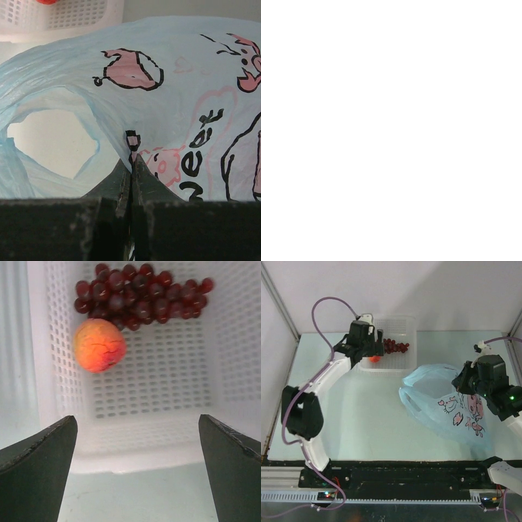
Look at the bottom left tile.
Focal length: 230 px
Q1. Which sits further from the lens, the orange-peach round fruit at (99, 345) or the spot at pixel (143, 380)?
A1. spot at pixel (143, 380)

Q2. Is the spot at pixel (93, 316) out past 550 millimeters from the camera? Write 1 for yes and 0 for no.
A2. 0

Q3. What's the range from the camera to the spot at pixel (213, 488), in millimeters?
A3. 121

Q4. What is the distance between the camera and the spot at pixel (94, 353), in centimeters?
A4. 26.8

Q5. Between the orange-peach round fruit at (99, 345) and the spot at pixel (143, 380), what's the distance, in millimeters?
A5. 96

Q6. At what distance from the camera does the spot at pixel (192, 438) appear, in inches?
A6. 10.2

